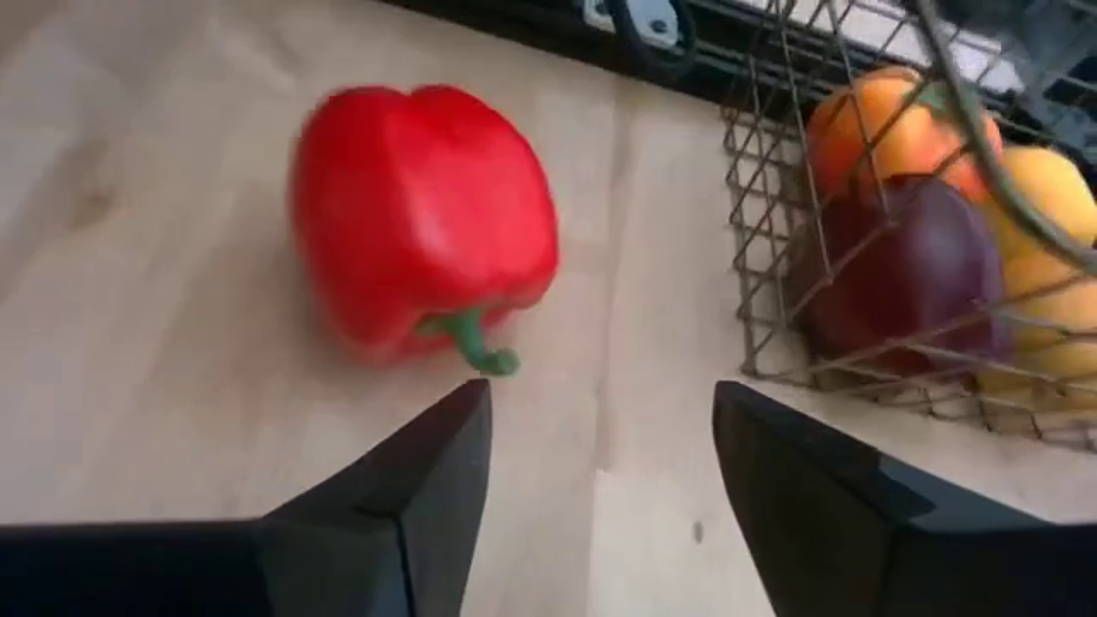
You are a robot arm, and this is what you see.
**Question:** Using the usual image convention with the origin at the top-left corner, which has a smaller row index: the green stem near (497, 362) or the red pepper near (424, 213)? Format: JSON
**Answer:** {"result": "the red pepper"}

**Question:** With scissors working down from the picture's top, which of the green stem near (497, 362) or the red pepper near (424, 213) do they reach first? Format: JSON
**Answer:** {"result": "the red pepper"}

